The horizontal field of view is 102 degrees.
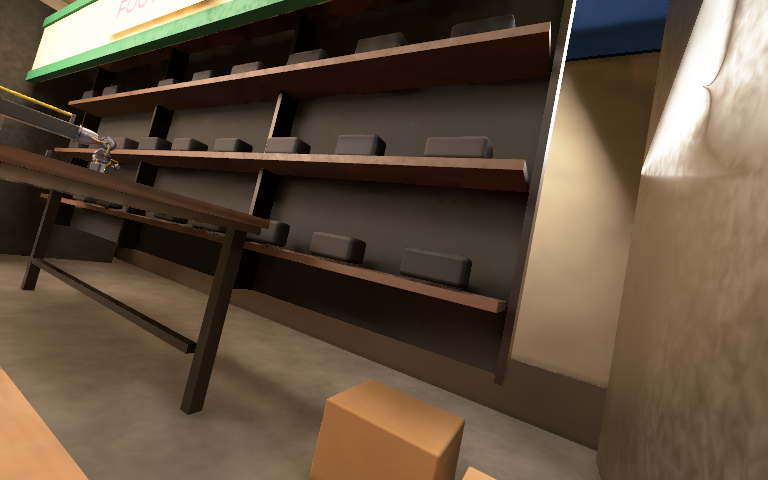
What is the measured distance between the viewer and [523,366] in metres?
2.025

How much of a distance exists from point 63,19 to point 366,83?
3752 mm

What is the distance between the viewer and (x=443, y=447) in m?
0.945

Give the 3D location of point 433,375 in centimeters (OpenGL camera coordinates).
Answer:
(35.9, -98.3, -227.9)

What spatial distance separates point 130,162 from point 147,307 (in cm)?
131.2

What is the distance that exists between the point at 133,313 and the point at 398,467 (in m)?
1.508

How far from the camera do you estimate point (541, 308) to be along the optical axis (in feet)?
6.815

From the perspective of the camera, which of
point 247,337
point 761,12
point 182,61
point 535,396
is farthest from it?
point 182,61

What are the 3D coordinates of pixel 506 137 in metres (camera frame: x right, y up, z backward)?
(0.534, 0.447, -1.371)

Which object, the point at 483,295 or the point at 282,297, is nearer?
the point at 483,295

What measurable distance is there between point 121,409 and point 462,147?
1680 mm

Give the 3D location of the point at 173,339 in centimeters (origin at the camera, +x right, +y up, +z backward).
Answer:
(-94.2, -44.5, -140.7)

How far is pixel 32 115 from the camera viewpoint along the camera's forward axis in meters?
1.278

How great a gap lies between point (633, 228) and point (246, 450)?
2147 mm

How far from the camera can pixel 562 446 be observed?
1751mm

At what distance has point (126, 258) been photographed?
181.17 inches

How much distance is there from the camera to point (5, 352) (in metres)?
1.465

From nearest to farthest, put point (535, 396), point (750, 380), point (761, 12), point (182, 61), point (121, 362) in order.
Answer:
point (750, 380) → point (761, 12) → point (121, 362) → point (535, 396) → point (182, 61)

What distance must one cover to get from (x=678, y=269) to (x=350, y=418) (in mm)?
1161

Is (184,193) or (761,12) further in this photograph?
(184,193)

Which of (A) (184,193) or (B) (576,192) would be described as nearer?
(B) (576,192)

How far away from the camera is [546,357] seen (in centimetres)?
201.8

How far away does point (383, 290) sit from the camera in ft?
4.993
